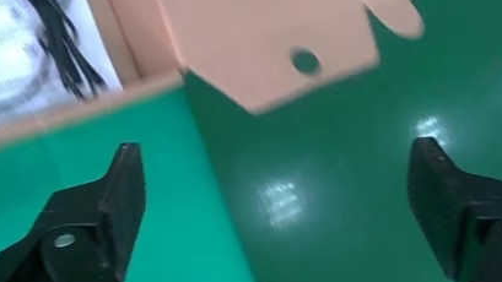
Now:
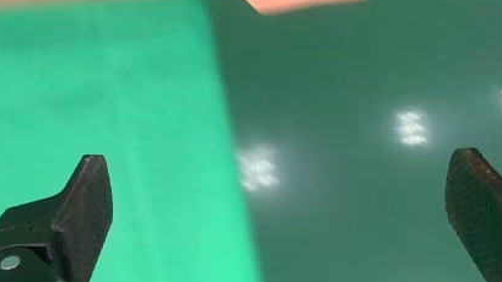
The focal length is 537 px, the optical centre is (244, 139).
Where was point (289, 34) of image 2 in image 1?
[294, 119]
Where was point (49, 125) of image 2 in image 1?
out of view
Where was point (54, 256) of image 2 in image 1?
on the gripper
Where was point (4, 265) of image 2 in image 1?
on the gripper
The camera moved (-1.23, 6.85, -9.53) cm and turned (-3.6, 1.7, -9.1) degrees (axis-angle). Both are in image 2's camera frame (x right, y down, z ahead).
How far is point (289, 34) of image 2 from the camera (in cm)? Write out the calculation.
Match in image 1: (294, 119)
Lens distortion: small
Without the rotation = (294, 119) rotated by (3.6, -1.7, 9.1) degrees = (283, 92)
Disparity in y = 92 - 34 = 58 px
Pixels from centre = 92 - 139 = -47 px
Depth = (focal length · move down - pixels from centre · move ahead) / disparity = (537 · 6.85 - (-47) · (-9.53)) / 58 = (3678.45 - 447.91) / 58 = 3230.54 / 58 = 55.7 cm
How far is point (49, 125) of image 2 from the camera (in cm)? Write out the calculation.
Match in image 1: out of view, so can't triangulate
Depth ≈ 40.3 cm
